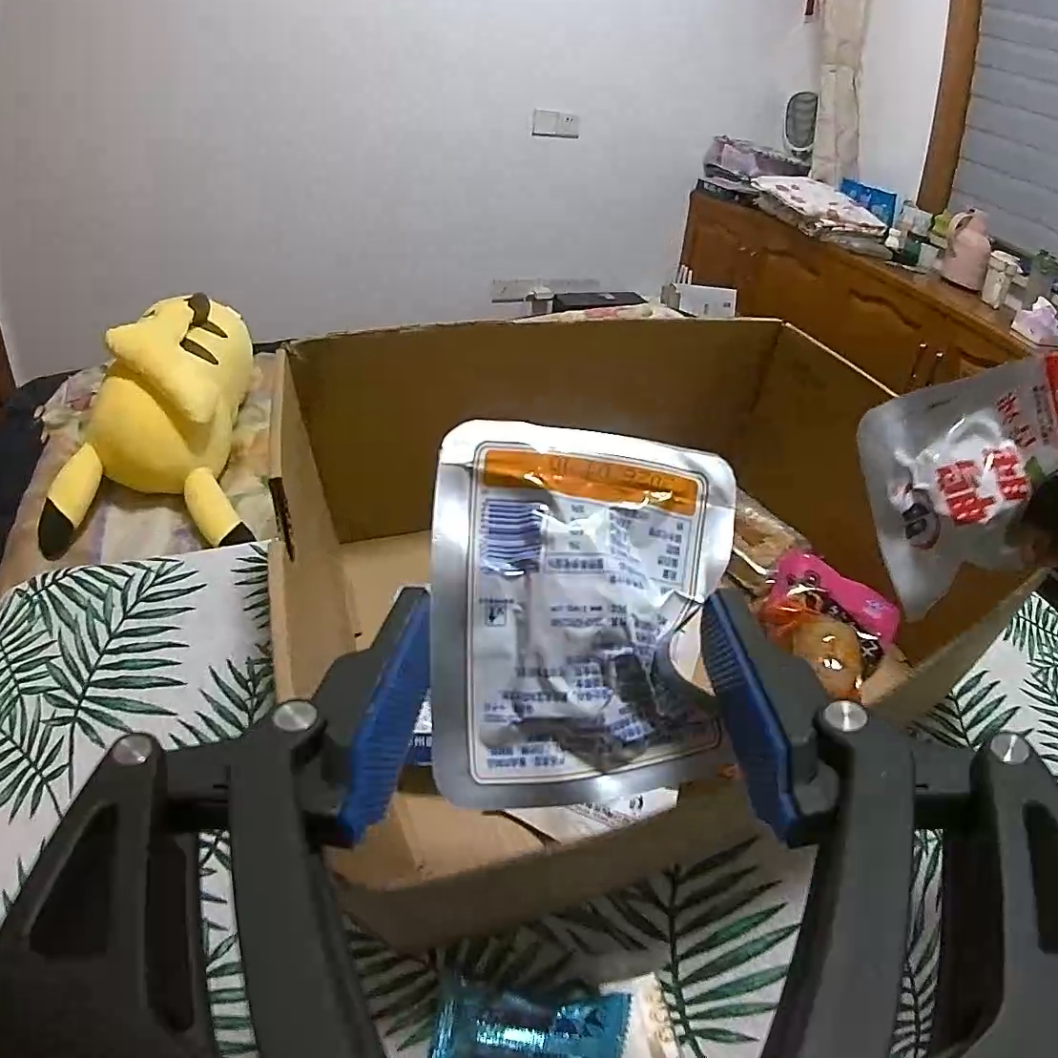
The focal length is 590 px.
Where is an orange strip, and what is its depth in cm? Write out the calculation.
Location: (508, 466)
Endpoints: (483, 463), (698, 495)
Apparent size = √((698 - 483)² + (495 - 463)²) = 217 px
True size ≈ 4.8 cm
Depth = focal length × true size / apparent size = 590 × 4.8 / 217 = 13.1 cm
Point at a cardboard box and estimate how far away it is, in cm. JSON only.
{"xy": [365, 409], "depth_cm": 28.2}
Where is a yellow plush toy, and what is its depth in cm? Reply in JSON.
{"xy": [179, 375], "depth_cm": 63.5}
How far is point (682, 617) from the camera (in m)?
0.117
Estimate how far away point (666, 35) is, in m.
1.681
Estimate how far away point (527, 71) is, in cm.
159.9
